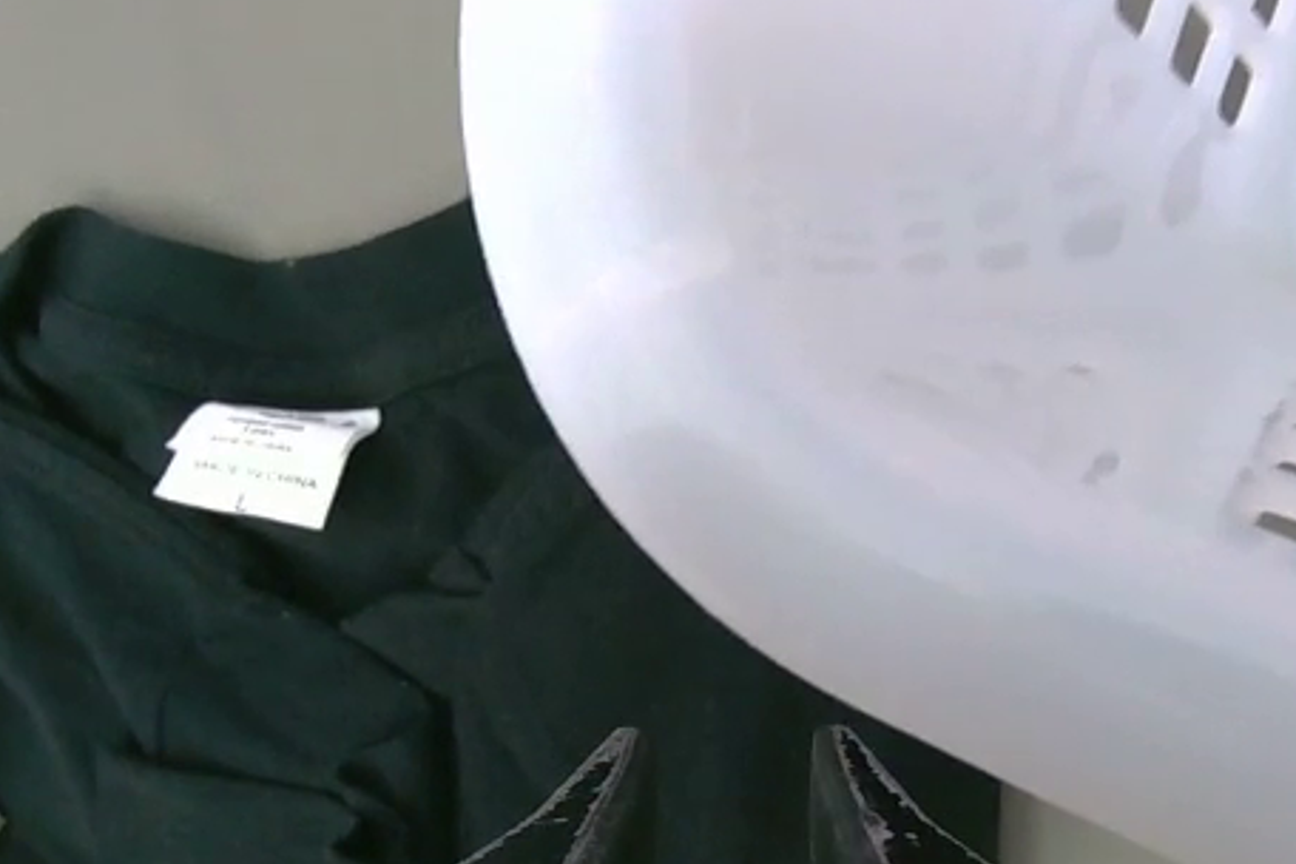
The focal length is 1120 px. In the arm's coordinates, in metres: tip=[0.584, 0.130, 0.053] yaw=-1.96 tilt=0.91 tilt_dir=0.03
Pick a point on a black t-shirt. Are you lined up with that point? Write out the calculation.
Black t-shirt: at (135, 677)
Spot straight below the gripper: (807, 723)
Error right in the image: about -0.148 m
Error up in the image: about -0.002 m
Image right, in the arm's axes = (cos(yaw), sin(yaw)) = (cos(-1.96), sin(-1.96)) = (-0.379, -0.925)
Image up, in the arm's axes = (-sin(yaw), cos(yaw)) = (0.925, -0.379)
Move = error right * image right + error up * image up = -0.148 * (-0.379, -0.925) + (-0.002) * (0.925, -0.379) = (0.054, 0.138) m
Goal = tip + move = (0.584, 0.130) + (0.054, 0.138) = (0.638, 0.268) m
Distance to move = sqrt(0.054^2 + 0.138^2) = 0.148 m
Lined up (within 0.02 m)? 0.148 >= 0.02, so no
